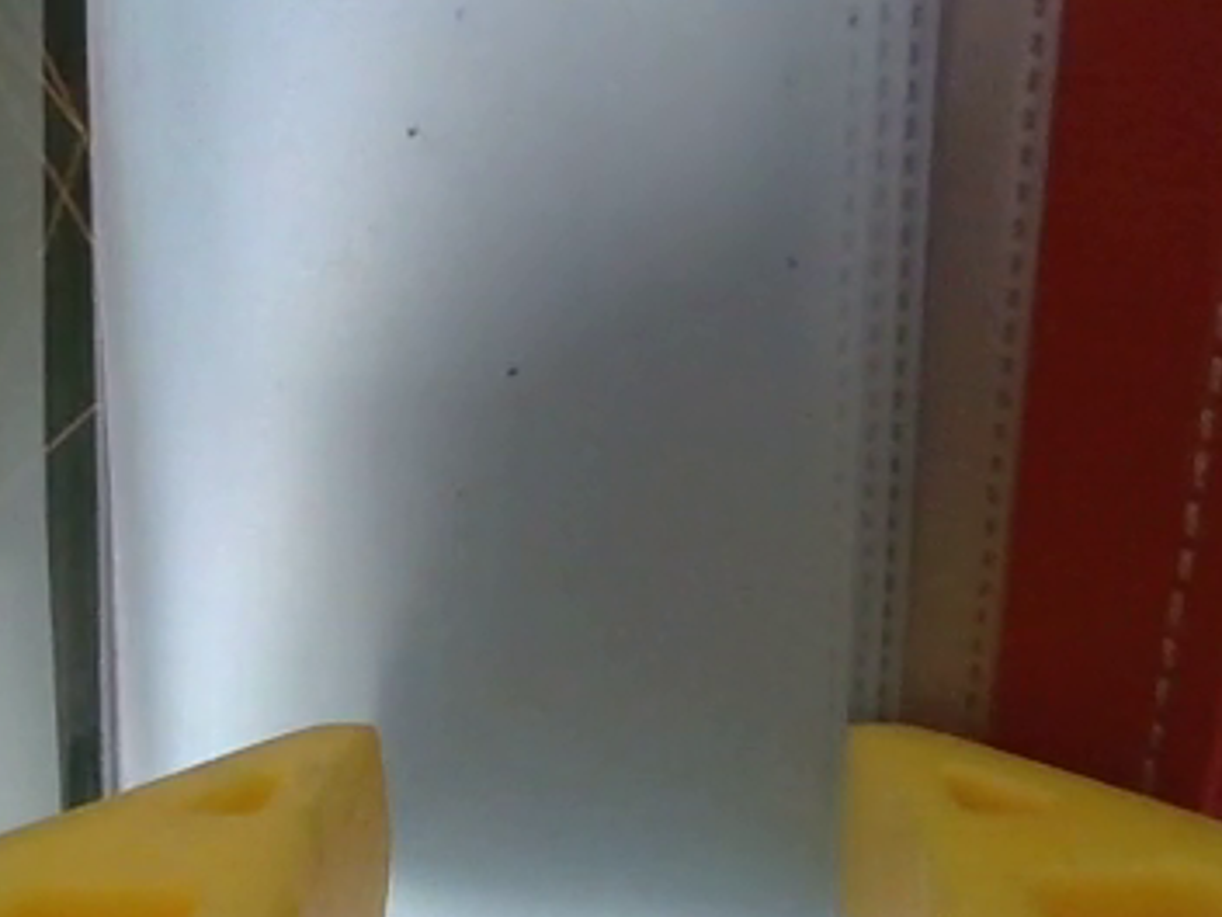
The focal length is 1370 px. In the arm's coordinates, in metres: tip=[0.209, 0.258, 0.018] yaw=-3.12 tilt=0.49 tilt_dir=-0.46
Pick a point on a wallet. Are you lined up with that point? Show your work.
Wallet: at (598, 314)
Going straight down, the gripper lands at: (613, 791)
Offset right in the picture ≈ -0.001 m
Offset up in the picture ≈ 0.034 m
Picture right, in the arm's axes = (cos(yaw), sin(yaw)) = (cos(-3.12), sin(-3.12)) = (-1.000, -0.022)
Picture up, in the arm's axes = (-sin(yaw), cos(yaw)) = (0.022, -1.000)
Move = offset right × picture right + offset up × picture up = -0.001 × (-1.000, -0.022) + 0.034 × (0.022, -1.000) = (0.002, -0.034) m
New position = tip + move = (0.209, 0.258) + (0.002, -0.034) = (0.211, 0.224) m
Length of the move = √(0.002² + (-0.034)²) = 0.034 m
Lined up (within 0.02 m)? 0.034 ≥ 0.02, so no
